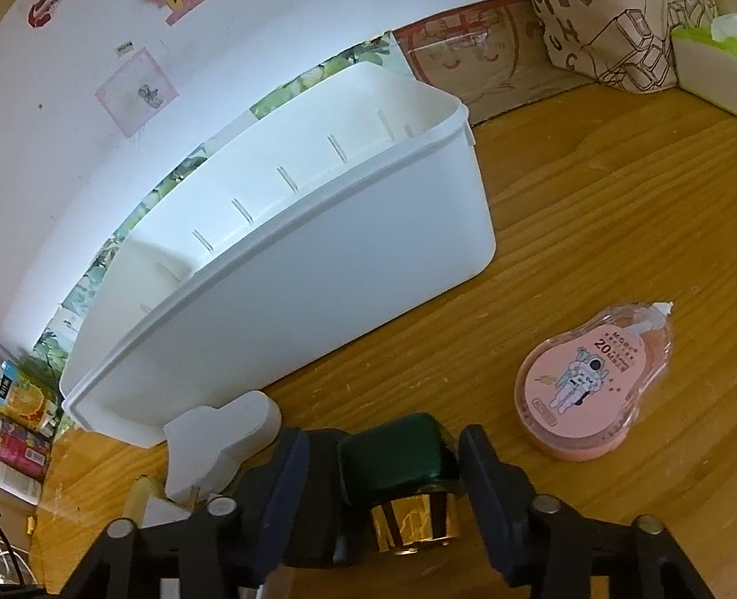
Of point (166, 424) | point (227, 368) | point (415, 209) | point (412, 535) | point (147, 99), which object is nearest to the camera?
point (412, 535)

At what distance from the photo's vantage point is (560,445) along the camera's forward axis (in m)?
0.103

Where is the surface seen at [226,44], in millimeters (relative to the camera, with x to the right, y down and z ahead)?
(-136, -246, 267)

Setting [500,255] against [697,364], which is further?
[500,255]

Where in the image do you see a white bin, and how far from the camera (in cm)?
(291, 252), 14.5 cm

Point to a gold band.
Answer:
(414, 522)

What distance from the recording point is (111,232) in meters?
0.351

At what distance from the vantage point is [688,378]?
0.100 metres

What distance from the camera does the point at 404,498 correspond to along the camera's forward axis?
0.099 metres

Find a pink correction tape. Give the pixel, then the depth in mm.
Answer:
[586, 388], 107 mm

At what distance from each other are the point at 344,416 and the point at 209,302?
8.3 cm

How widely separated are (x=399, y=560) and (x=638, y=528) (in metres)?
0.093

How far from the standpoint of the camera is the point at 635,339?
107 millimetres

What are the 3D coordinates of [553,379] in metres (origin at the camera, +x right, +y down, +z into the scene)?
(0.065, 0.027, 0.115)

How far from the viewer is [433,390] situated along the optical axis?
15.7cm

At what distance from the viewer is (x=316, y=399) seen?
0.186 m

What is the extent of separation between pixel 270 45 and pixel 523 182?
263mm

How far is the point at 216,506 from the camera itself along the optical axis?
6.9 cm

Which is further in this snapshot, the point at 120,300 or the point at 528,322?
the point at 120,300

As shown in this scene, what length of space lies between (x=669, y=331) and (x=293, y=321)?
16.5 cm
